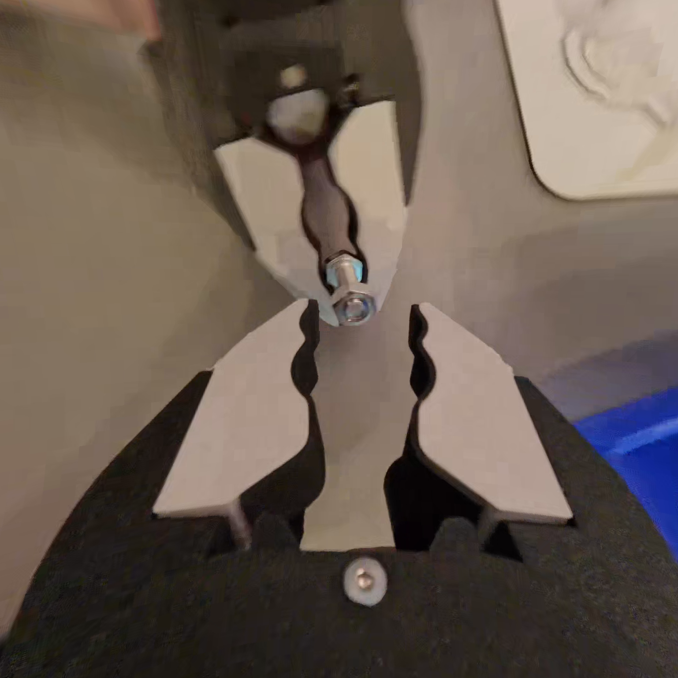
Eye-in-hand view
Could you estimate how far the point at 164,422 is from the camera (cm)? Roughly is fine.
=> About 8 centimetres.
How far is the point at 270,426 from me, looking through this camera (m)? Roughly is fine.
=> Maybe 0.08 metres.
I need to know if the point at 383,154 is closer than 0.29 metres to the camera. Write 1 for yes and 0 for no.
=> 1
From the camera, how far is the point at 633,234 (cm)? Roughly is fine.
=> Approximately 24 centimetres.
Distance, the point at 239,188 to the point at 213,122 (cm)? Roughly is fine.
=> Roughly 2 centimetres in a straight line.
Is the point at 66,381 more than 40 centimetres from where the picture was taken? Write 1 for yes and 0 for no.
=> 0
